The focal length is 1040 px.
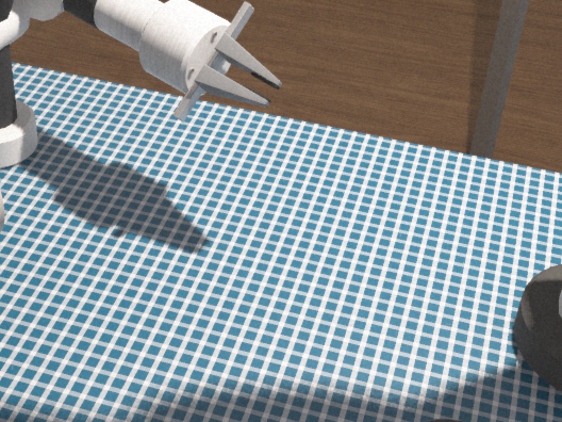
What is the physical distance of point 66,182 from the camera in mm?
946

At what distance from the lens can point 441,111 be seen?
2391 mm

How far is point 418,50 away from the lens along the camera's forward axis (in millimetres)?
2598

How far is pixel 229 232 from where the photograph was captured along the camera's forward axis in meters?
0.907

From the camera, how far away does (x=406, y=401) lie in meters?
0.773

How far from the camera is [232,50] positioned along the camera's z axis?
31.97 inches

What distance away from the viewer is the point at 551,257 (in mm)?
909

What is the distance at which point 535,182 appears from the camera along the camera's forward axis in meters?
0.991
